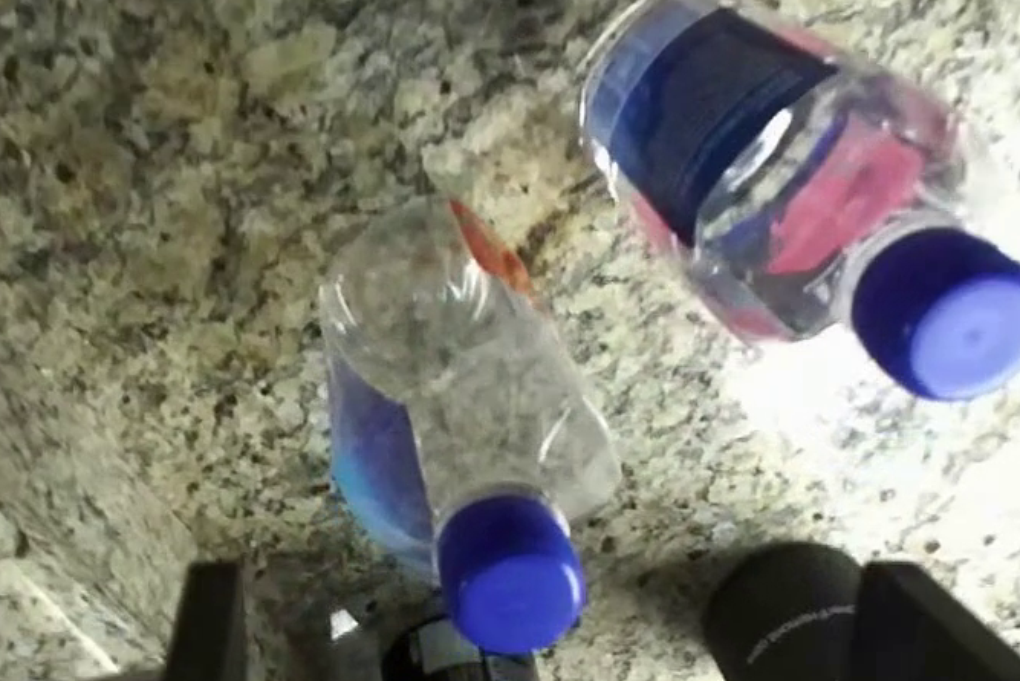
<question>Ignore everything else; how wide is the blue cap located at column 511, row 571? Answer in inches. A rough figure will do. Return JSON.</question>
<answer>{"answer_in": 1}</answer>
